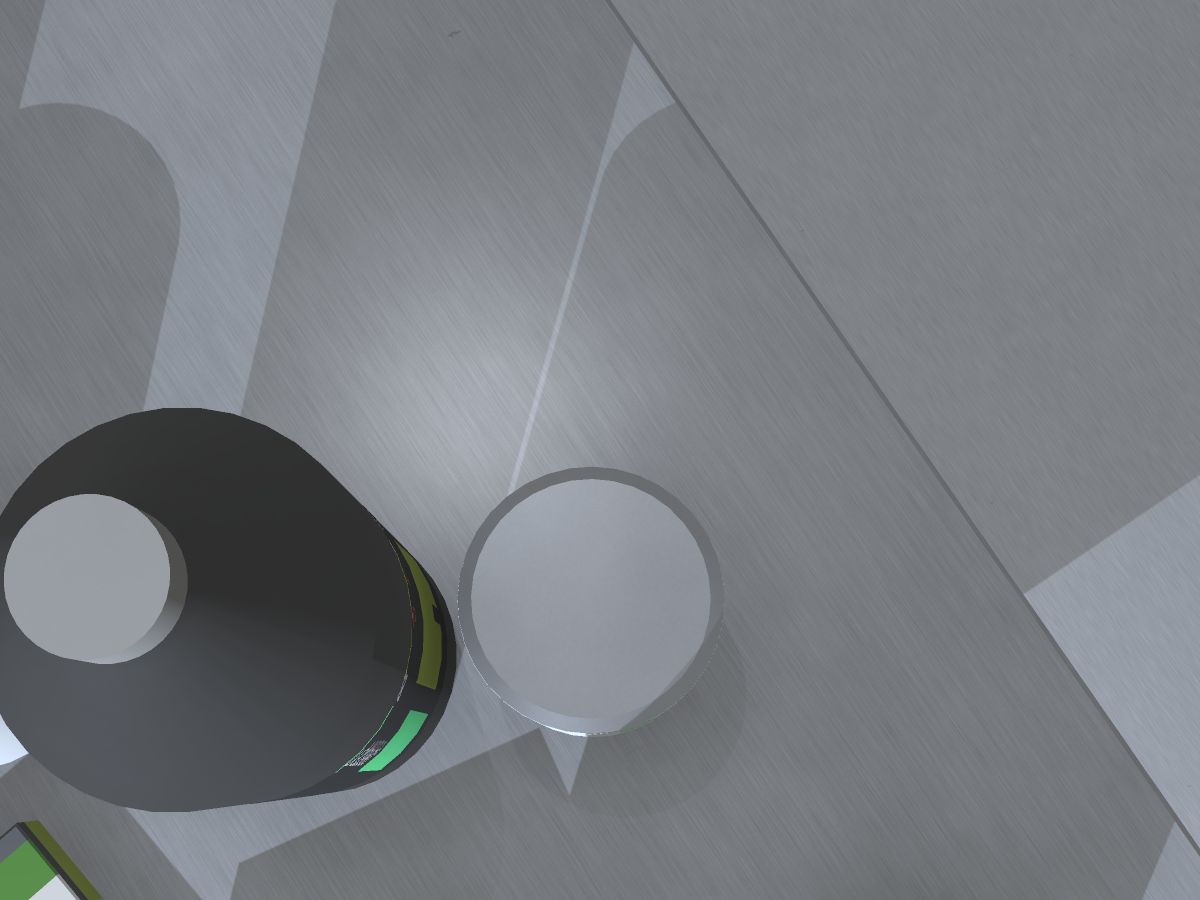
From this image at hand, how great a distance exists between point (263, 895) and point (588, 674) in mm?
166

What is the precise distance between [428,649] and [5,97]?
269 mm

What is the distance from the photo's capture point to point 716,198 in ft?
2.321

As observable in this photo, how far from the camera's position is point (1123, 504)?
1.641m

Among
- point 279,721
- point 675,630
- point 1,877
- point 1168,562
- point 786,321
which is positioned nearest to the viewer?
point 279,721

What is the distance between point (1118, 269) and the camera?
1668 mm

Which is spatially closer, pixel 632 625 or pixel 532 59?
pixel 632 625

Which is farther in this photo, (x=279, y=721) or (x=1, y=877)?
(x=1, y=877)

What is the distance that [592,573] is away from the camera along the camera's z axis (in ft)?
1.900

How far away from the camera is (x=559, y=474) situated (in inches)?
23.07

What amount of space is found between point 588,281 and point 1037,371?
1.014m

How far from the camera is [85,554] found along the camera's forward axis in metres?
0.379

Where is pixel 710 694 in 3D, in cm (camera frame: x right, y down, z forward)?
(3.6, 8.0, 68.4)

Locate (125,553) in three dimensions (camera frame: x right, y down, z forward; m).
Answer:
(-0.086, 0.019, 0.379)

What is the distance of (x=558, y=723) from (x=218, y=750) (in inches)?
6.26

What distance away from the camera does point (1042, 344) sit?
5.444 feet

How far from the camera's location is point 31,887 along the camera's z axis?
650 mm
